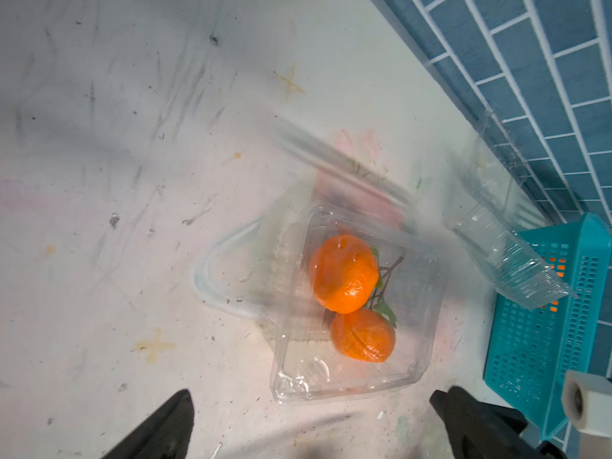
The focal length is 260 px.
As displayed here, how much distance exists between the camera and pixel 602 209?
52.0cm

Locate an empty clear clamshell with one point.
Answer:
(508, 254)

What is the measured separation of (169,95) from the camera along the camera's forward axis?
0.595 ft

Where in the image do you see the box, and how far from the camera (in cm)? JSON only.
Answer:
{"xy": [412, 370], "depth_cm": 34.8}

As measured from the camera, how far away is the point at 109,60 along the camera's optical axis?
0.165 metres

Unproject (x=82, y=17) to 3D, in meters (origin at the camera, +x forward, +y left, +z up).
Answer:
(0.159, 0.125, 0.111)

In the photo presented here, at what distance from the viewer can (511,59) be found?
0.308 meters

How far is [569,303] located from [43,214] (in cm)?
60.9

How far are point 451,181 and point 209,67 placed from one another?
32.7cm

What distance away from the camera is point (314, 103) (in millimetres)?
240

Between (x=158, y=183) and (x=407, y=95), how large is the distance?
0.276 metres

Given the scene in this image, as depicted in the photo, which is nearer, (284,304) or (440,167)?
(284,304)

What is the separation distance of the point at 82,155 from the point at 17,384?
0.129 m

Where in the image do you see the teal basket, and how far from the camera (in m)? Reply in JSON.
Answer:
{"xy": [548, 338], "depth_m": 0.381}

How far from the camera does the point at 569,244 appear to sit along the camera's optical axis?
0.382 metres

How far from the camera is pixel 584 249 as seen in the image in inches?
20.25

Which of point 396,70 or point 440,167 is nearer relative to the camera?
point 396,70

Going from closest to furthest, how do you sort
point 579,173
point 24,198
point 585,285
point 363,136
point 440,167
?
point 24,198 → point 363,136 → point 440,167 → point 579,173 → point 585,285

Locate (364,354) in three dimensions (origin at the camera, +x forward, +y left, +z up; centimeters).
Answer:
(21.9, -5.2, -10.5)

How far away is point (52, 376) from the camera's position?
0.517 feet
